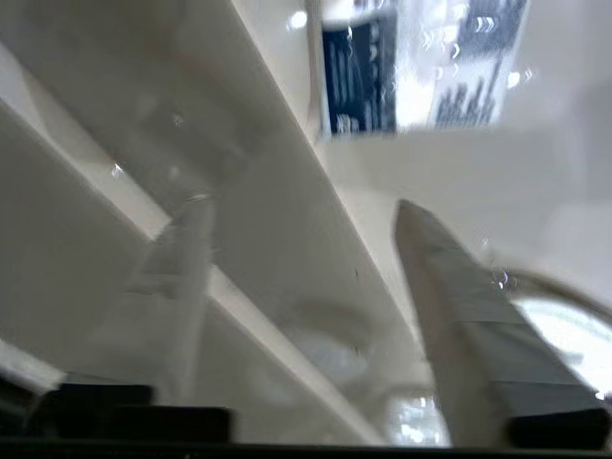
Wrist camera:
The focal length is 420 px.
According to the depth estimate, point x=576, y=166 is 336 millimeters from the camera.
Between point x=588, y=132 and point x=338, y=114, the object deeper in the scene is point x=588, y=132.
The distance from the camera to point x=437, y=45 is 234 millimeters.
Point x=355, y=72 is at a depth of 244 millimeters.
